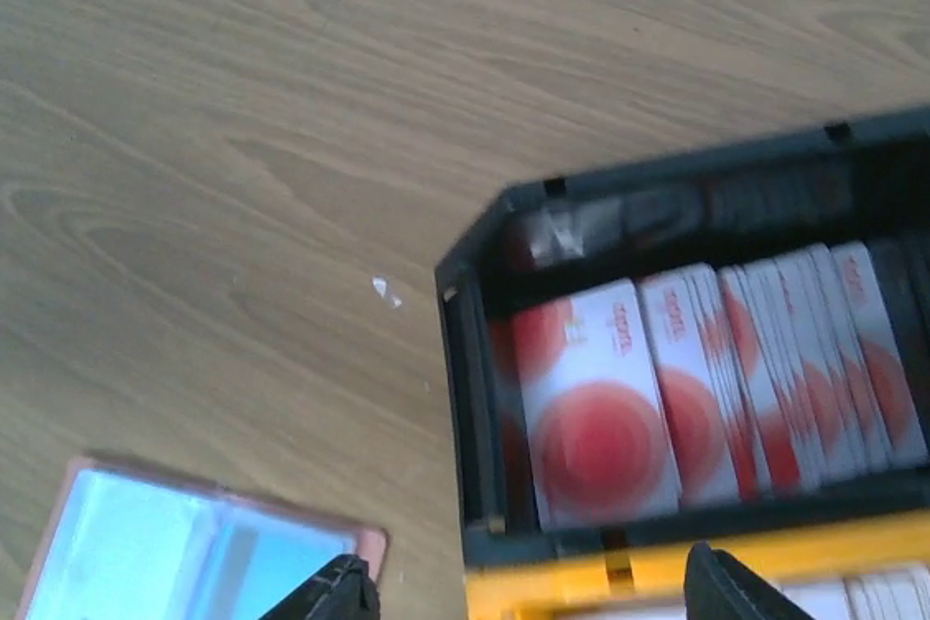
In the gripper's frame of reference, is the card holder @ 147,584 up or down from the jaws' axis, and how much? Down 13.1 centimetres
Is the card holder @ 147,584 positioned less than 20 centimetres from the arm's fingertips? No
